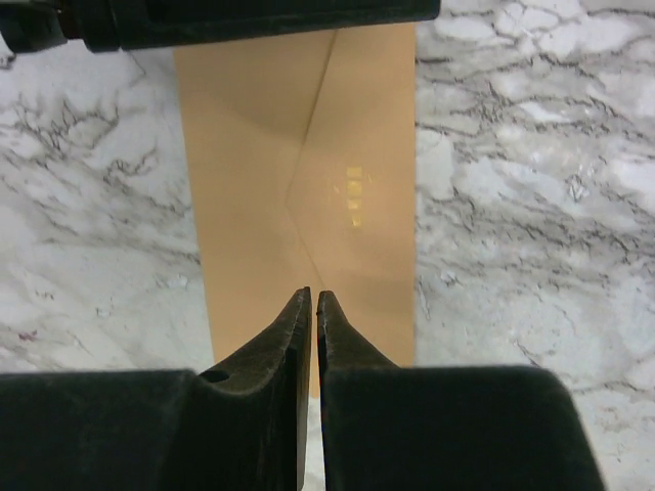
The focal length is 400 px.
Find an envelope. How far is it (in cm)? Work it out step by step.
Position in the image: (299, 120)
Opposite edges: (193, 196), (414, 194)
Apparent size = √((414 − 193)² + (196 − 194)²) = 221 px
Real size ≈ 10.9 cm
Distance = focal length × real size ÷ apparent size = 400 × 10.9 ÷ 221 = 19.7 cm
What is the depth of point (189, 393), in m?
0.034
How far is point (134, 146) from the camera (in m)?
0.202
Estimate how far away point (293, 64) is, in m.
0.178
